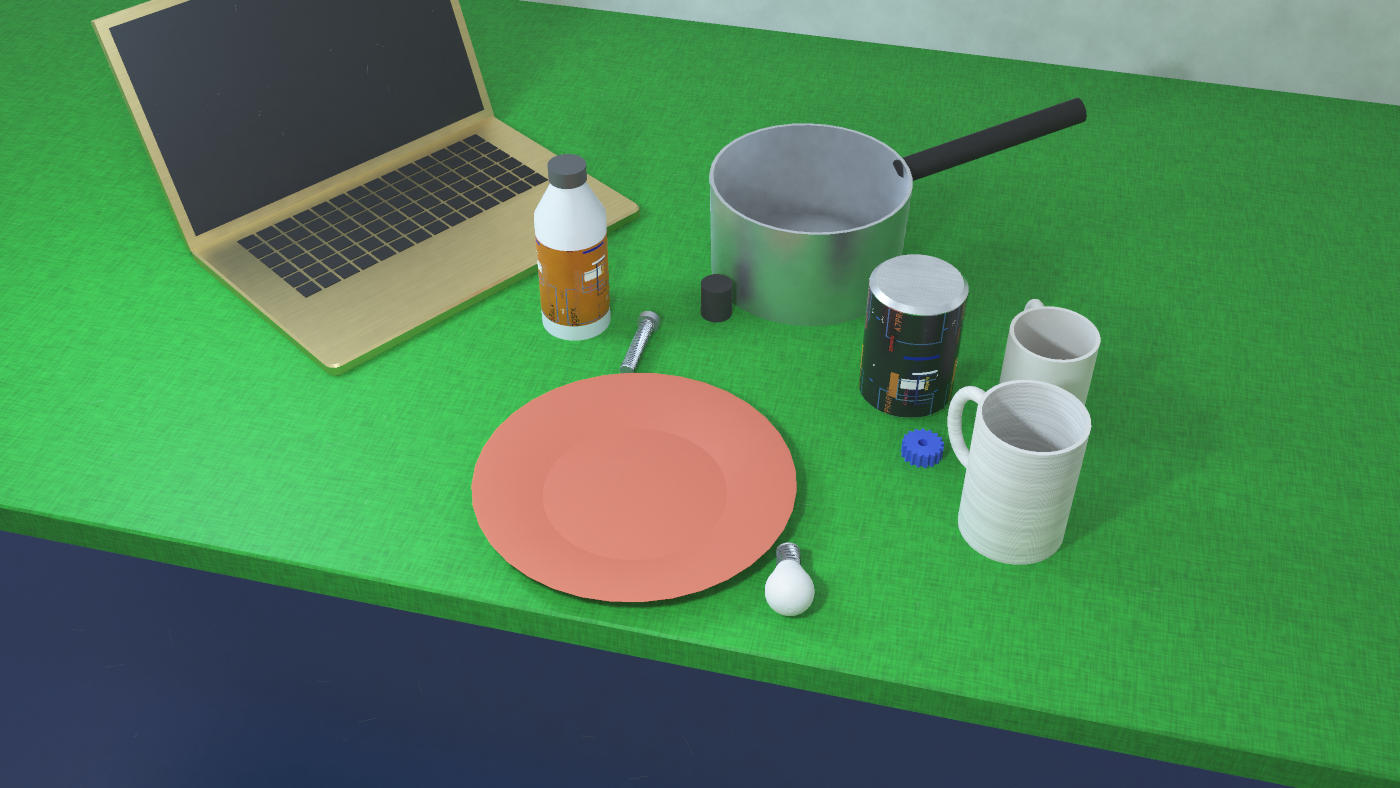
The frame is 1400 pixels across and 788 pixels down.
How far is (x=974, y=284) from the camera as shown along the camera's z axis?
126.2 centimetres

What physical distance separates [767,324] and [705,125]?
324mm

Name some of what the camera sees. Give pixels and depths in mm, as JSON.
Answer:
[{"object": "bolt", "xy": [640, 340], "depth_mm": 1179}, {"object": "mug", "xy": [1015, 481], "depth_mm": 967}]

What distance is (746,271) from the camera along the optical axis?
1203 millimetres

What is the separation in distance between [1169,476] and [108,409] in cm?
81.6

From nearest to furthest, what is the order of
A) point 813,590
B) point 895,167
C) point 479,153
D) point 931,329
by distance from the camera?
point 813,590 → point 931,329 → point 895,167 → point 479,153

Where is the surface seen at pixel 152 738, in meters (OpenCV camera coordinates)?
(-0.727, 0.457, 1.926)

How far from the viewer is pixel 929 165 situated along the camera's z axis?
4.055 feet

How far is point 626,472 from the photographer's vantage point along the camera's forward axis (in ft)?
3.538

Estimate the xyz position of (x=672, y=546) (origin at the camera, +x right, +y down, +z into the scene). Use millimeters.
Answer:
(-19, 108, 1023)

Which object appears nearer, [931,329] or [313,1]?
[931,329]

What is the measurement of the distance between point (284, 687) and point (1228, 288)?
1.355 metres

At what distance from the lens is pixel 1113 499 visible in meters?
1.067

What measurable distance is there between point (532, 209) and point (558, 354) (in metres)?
0.196

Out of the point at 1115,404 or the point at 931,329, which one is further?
the point at 1115,404

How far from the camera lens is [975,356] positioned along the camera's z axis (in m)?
1.189

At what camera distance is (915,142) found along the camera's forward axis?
143.7 centimetres

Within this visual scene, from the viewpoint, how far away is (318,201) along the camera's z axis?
133.0cm
